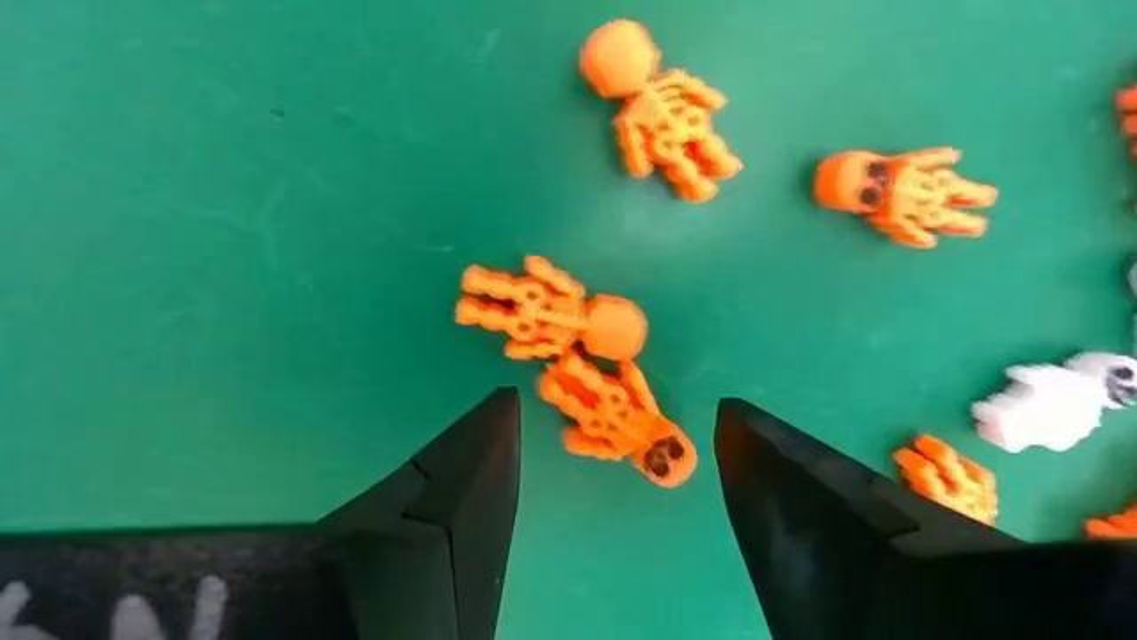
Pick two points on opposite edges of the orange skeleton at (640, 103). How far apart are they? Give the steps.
Real size ≈ 3.5 cm
Endpoints: (582, 54), (727, 177)
Apparent size = √((727 - 582)² + (177 - 54)²) = 190 px
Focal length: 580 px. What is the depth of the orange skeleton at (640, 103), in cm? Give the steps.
Depth = focal length · real size / apparent size = 580 · 3.5 / 190 = 10.7 cm
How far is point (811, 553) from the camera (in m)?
0.072
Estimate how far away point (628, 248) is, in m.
0.120
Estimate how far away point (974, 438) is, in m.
0.143
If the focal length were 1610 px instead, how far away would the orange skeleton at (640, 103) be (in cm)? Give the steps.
Depth = focal length · real size / apparent size = 1610 · 3.5 / 190 = 29.7 cm
